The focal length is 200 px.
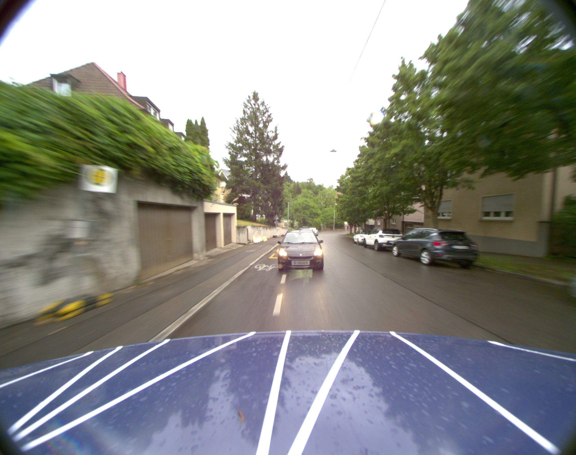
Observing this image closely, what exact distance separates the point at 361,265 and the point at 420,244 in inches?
110

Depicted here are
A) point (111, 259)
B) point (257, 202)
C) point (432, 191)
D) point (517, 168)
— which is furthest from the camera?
point (257, 202)

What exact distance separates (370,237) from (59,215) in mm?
15311

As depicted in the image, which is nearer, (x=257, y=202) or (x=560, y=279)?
(x=560, y=279)

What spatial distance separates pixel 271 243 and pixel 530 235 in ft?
53.4

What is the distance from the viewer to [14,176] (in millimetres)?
2804

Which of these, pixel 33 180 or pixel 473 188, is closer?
pixel 33 180

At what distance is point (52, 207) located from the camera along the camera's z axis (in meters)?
3.57

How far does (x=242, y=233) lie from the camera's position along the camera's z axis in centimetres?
1614

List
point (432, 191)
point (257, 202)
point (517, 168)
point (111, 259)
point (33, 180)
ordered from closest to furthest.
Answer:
1. point (33, 180)
2. point (111, 259)
3. point (517, 168)
4. point (432, 191)
5. point (257, 202)

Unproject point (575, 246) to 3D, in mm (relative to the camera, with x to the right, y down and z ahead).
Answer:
(12450, 709, 8799)

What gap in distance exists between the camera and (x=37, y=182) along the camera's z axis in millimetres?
3035

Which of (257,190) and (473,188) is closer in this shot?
(473,188)

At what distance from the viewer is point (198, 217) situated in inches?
347

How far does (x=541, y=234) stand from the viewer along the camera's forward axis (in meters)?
9.70

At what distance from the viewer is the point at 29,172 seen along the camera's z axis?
2.84 metres

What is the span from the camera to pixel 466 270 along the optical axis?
803 cm

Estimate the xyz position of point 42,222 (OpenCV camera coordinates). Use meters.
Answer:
(-4.15, -0.12, 3.40)

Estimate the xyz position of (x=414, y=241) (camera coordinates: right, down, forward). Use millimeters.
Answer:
(5826, 554, 9413)

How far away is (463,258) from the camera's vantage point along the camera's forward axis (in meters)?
7.46

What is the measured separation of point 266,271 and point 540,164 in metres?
9.90

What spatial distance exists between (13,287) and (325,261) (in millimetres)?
9020

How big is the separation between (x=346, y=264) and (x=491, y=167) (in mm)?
6687
